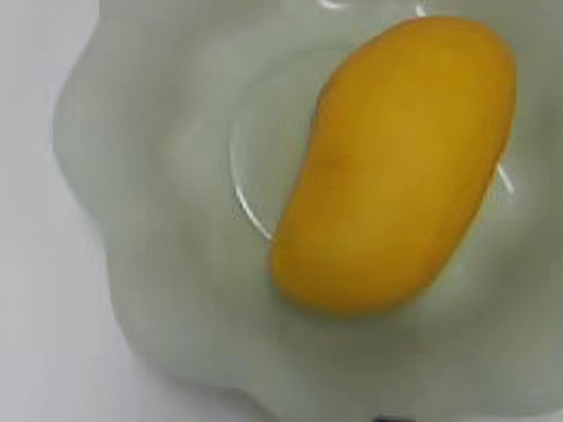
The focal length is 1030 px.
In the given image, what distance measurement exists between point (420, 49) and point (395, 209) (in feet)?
0.212

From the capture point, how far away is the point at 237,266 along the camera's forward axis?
0.378 metres

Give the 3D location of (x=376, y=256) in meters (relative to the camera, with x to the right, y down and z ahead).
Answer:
(0.030, 0.014, 0.335)

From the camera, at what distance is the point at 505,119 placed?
375 millimetres

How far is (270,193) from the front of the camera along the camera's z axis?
0.388 meters

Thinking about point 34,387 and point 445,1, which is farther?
point 445,1

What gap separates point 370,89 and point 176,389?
0.414 ft

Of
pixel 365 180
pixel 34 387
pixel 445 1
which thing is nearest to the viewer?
pixel 365 180

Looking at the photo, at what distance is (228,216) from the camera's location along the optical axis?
1.266 feet

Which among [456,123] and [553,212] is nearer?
[456,123]

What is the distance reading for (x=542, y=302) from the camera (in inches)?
14.33

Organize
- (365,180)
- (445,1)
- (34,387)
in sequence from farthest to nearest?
(445,1) → (34,387) → (365,180)

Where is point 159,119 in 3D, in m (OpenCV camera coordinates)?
(-0.044, -0.033, 0.374)

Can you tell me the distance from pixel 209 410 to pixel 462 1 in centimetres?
17.6

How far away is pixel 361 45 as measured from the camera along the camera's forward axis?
1.239ft

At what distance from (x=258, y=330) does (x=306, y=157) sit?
6.2 centimetres

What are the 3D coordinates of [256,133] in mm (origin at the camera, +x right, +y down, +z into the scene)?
(-10, -29, 394)

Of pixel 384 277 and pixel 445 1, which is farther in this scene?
pixel 445 1

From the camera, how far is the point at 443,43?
37.2 centimetres

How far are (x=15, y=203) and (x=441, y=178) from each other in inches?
6.07

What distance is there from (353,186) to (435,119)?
0.123ft

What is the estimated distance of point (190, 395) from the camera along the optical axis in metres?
0.374

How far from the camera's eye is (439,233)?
344 mm
